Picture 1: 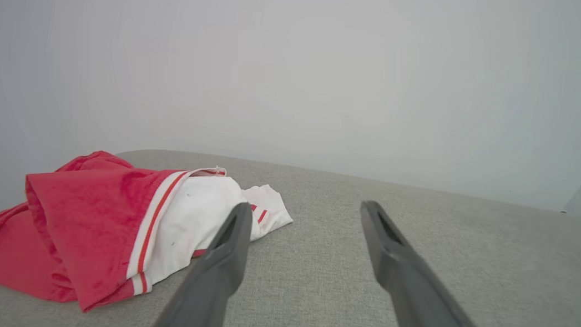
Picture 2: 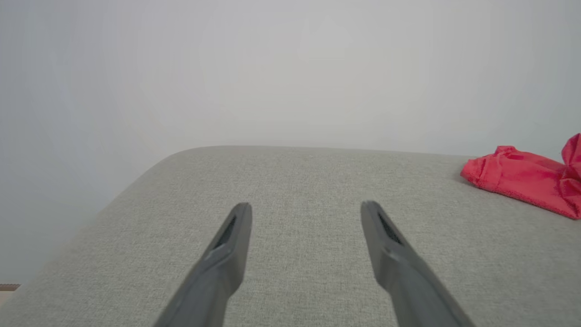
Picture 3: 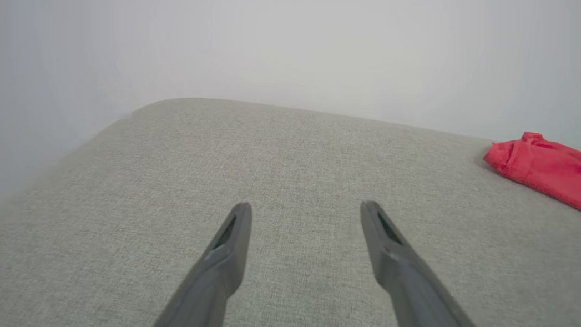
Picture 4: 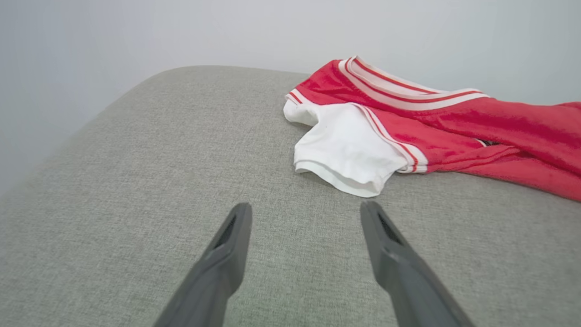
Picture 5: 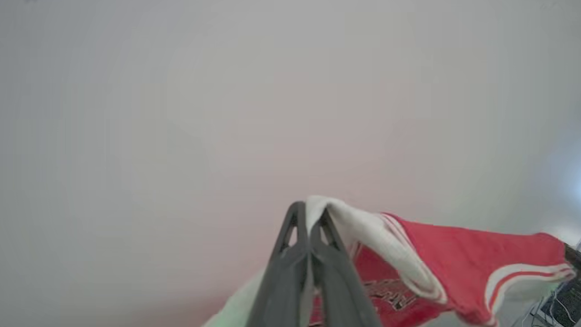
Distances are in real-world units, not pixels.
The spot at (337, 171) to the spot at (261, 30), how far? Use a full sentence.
The segment joining the spot at (337, 171) and the spot at (261, 30) has a length of 151 mm.
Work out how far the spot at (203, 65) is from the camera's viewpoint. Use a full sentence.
The depth of the spot at (203, 65) is 223 mm.
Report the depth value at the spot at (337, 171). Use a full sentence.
From the lens, the spot at (337, 171) is about 289 mm away.
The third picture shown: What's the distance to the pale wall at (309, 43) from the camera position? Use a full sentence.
The picture puts the pale wall at (309, 43) at a depth of 490 mm.
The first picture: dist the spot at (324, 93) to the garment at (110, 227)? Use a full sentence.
Taking depth into account, the spot at (324, 93) and the garment at (110, 227) are 416 mm apart.
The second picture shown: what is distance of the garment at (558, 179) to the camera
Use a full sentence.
Relative to the camera, the garment at (558, 179) sits at a depth of 336 mm.
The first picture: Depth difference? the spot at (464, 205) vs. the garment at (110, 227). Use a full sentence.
Depth-wise, the spot at (464, 205) exceeds the garment at (110, 227) by 193 mm.
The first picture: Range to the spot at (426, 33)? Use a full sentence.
Measured from the camera, the spot at (426, 33) is 469 mm away.
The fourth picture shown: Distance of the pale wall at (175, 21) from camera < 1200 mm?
yes
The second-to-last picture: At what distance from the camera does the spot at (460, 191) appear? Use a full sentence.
The spot at (460, 191) sits 210 mm from the camera.
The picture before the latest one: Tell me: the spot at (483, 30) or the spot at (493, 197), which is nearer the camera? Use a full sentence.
Weighing the spot at (483, 30) against the spot at (493, 197) for camera distance, the nearer is the spot at (493, 197).
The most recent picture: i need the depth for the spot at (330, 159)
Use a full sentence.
In camera coordinates, the spot at (330, 159) has a depth of 284 mm.
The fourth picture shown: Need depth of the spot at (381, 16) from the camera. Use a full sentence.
The camera is separated from the spot at (381, 16) by 441 mm.
